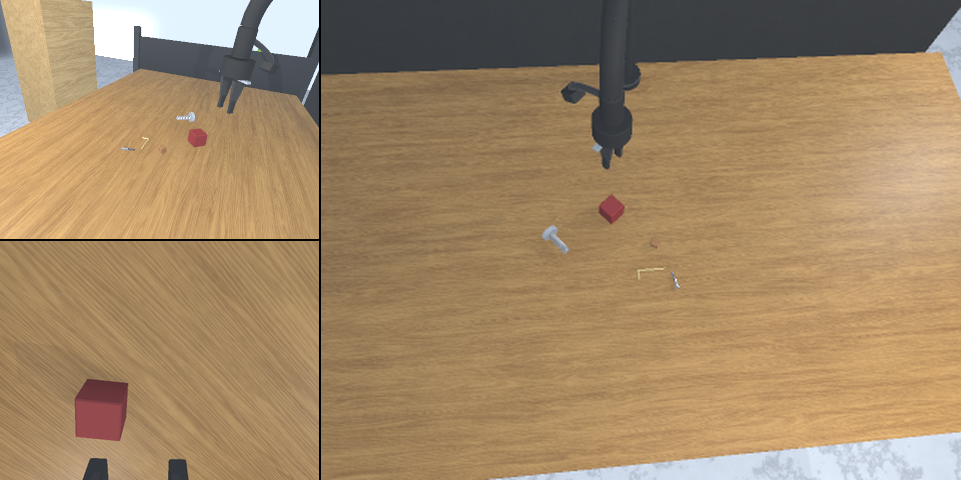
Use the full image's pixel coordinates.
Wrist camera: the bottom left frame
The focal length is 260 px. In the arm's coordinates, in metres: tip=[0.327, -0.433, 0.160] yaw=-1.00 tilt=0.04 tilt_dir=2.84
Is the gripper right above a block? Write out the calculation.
Block: pixel (101, 410)
Going straight down, the gripper lands at: (152, 366)
Gap right in the image ≈ -0.044 m
Gap up in the image ≈ -0.025 m
Image right, in the arm's axes = (cos(yaw), sin(yaw)) = (cos(-1.00), sin(-1.00)) = (0.540, -0.841)
Image up, in the arm's axes = (-sin(yaw), cos(yaw)) = (0.841, 0.540)
Move = gap right × image right + gap up × image up = -0.044 × (0.540, -0.841) + (-0.025) × (0.841, 0.540) = (-0.045, 0.024) m
Goal = tip + move = (0.327, -0.433) + (-0.045, 0.024) = (0.282, -0.409) m
Distance to move = √((-0.045)² + 0.024²) = 0.051 m
Lined up (within 0.02 m)? 0.051 ≥ 0.02, so no
